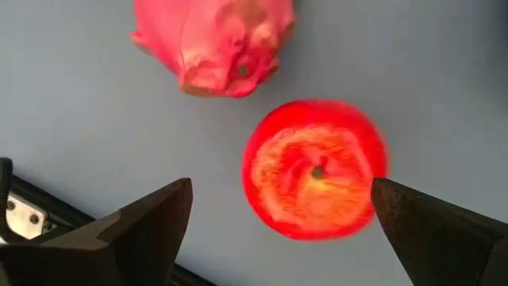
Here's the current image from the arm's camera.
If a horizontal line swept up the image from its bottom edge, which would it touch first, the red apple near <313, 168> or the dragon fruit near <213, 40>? the red apple
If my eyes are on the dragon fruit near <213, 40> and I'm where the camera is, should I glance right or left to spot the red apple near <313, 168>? right
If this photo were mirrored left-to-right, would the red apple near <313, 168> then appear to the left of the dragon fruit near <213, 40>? yes
